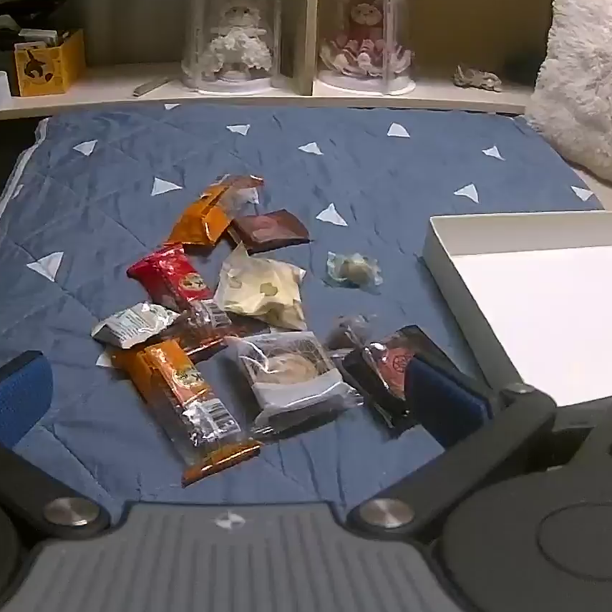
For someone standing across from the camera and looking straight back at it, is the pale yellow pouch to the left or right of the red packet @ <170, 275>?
Left.
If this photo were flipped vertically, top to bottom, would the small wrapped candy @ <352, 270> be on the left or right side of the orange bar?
Right.
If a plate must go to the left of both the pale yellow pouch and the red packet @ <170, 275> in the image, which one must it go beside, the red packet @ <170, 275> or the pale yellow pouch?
The red packet.
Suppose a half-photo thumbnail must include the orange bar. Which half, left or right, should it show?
Left.
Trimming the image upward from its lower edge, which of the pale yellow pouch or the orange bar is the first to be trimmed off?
The orange bar.
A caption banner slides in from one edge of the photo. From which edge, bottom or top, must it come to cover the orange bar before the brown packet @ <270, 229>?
Bottom.
